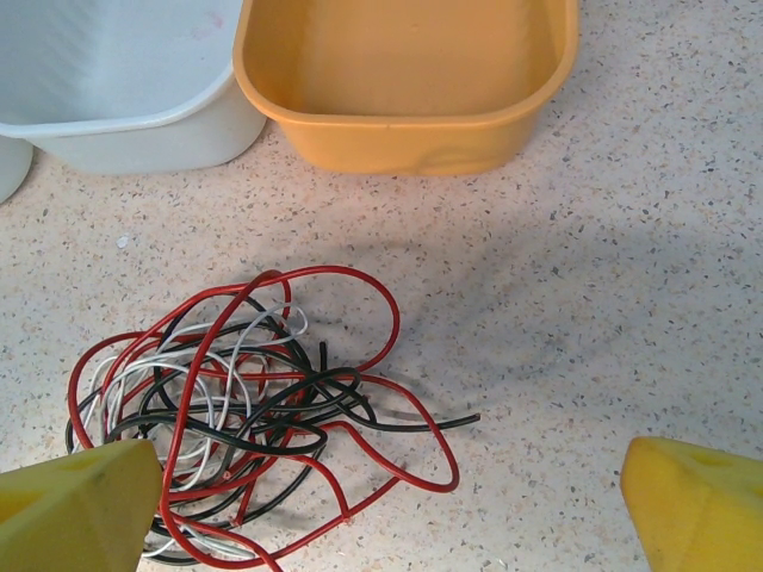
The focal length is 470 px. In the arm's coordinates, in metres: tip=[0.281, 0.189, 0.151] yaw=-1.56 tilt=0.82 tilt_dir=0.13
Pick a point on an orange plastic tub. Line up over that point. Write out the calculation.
Orange plastic tub: at (377, 86)
Going straight down, the gripper lands at: (427, 463)
Gap right in the picture ≈ -0.021 m
Gap up in the picture ≈ 0.220 m
Picture right, in the arm's axes = (cos(yaw), sin(yaw)) = (cos(-1.56), sin(-1.56)) = (0.011, -1.000)
Picture up, in the arm's axes = (-sin(yaw), cos(yaw)) = (1.000, 0.011)
Move = gap right × picture right + gap up × picture up = -0.021 × (0.011, -1.000) + 0.220 × (1.000, 0.011) = (0.220, 0.023) m
New position = tip + move = (0.281, 0.189) + (0.220, 0.023) = (0.501, 0.212) m
Length of the move = √(0.220² + 0.023²) = 0.221 m
Lined up already (within 0.02 m)? 0.221 ≥ 0.02, so no
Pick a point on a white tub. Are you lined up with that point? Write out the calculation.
White tub: at (117, 86)
Going straight down, the gripper lands at: (427, 463)
Gap right in the picture ≈ -0.201 m
Gap up in the picture ≈ 0.246 m
Picture right, in the arm's axes = (cos(yaw), sin(yaw)) = (cos(-1.56), sin(-1.56)) = (0.011, -1.000)
Picture up, in the arm's axes = (-sin(yaw), cos(yaw)) = (1.000, 0.011)
Move = gap right × picture right + gap up × picture up = -0.201 × (0.011, -1.000) + 0.246 × (1.000, 0.011) = (0.244, 0.204) m
New position = tip + move = (0.281, 0.189) + (0.244, 0.204) = (0.525, 0.393) m
Length of the move = √(0.244² + 0.204²) = 0.318 m
Lined up (within 0.02 m)? 0.318 ≥ 0.02, so no
